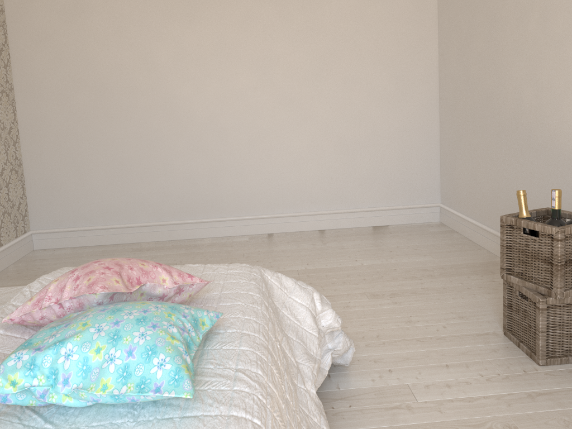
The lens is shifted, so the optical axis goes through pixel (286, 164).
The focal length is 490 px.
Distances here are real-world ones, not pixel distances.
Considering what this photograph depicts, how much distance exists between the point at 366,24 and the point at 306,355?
3027 mm

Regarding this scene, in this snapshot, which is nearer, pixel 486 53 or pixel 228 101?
pixel 486 53

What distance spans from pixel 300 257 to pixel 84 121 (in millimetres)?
1995

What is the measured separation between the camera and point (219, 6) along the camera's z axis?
3818 mm

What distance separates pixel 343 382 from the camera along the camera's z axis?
183 centimetres

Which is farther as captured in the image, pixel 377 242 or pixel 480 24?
pixel 377 242

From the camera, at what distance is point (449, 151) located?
387cm

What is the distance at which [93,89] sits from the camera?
382cm

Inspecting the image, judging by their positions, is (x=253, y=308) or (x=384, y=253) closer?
(x=253, y=308)

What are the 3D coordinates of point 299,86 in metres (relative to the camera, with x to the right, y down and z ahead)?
(0.10, -0.62, 3.93)

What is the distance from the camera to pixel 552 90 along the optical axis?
8.24 feet

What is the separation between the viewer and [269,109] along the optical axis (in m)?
3.94

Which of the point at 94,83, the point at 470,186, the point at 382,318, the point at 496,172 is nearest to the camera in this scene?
the point at 382,318

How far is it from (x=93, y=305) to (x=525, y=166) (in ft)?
8.20

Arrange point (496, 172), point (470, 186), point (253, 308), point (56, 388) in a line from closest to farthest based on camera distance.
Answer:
point (56, 388), point (253, 308), point (496, 172), point (470, 186)

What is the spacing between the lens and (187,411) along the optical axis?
87cm

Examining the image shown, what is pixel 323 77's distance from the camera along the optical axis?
3939 mm

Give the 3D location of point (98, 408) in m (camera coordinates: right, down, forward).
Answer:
(-0.35, 0.45, 0.91)

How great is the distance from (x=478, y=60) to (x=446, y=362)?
2.11m

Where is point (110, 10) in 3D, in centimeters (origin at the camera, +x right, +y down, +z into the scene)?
(-134, -118, 377)

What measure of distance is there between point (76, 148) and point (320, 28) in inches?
84.5

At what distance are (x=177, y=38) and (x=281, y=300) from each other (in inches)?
108

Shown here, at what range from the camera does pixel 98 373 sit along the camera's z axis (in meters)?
0.87
